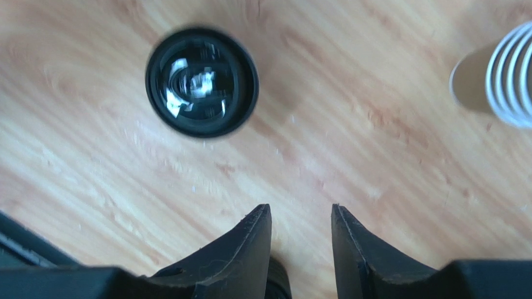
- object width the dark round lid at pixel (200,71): 8.3 cm.
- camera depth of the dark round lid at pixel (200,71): 23.5 cm.
